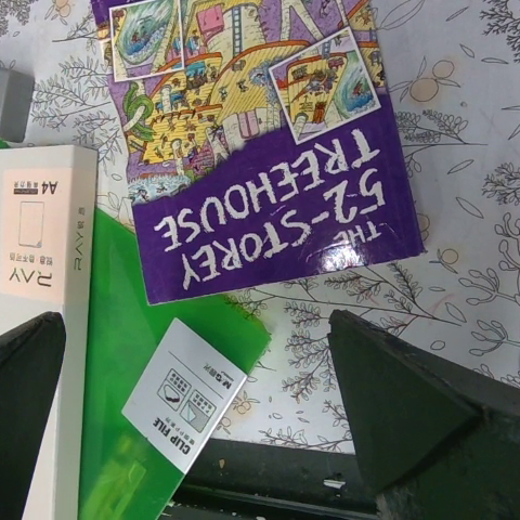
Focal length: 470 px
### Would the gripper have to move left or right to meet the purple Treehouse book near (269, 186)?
right

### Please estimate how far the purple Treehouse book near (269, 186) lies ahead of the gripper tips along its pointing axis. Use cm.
8.7

